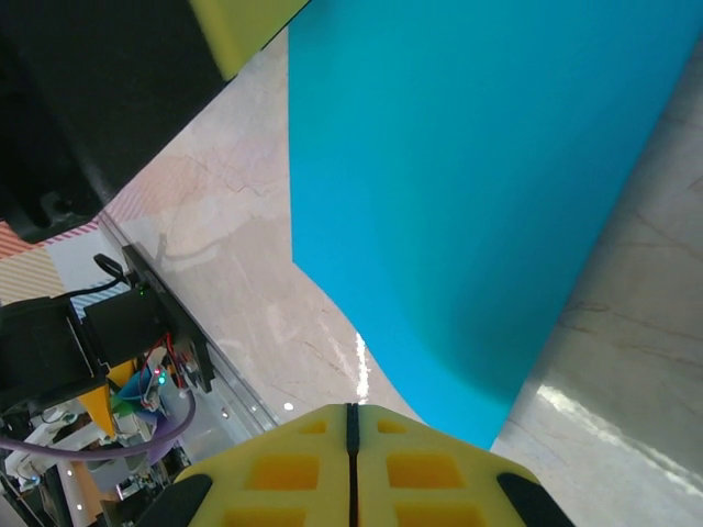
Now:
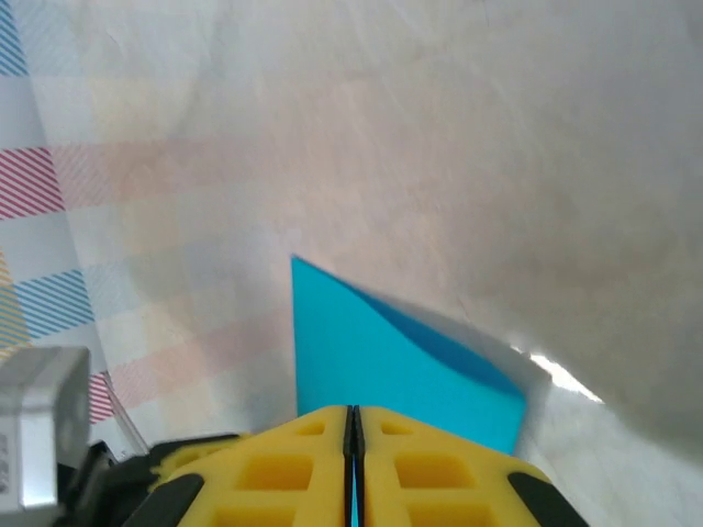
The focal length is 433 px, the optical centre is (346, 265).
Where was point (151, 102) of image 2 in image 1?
out of view
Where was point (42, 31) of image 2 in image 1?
out of view
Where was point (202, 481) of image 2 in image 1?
on the gripper
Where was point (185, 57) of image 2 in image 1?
out of view
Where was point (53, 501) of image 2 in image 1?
out of view
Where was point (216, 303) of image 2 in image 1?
out of view
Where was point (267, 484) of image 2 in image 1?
on the gripper
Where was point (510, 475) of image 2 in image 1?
on the gripper
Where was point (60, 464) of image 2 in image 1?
out of view
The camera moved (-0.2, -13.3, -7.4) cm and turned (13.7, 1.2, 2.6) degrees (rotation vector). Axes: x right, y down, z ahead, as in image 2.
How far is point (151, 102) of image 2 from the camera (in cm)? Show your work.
Same point in image 1: out of view, so can't triangulate
Depth ≈ 23.1 cm
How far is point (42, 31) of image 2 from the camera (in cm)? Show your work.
Same point in image 1: out of view, so can't triangulate
Depth ≈ 38.0 cm
